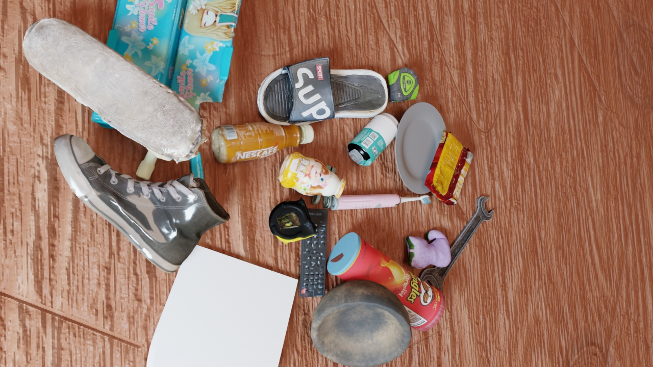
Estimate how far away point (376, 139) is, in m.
0.83
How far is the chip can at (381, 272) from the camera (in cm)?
83.3
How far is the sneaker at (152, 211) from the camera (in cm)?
63.7
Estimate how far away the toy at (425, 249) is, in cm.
91.3
